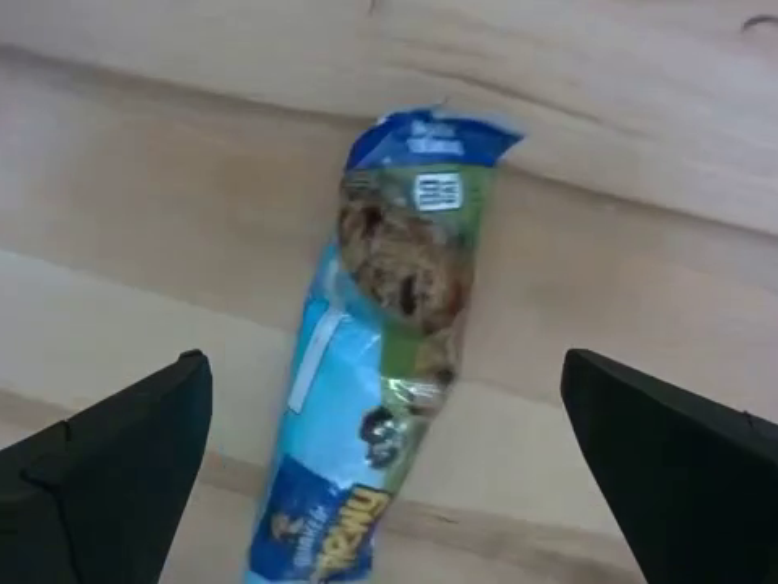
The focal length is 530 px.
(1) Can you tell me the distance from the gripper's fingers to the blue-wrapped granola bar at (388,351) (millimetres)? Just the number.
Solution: 10
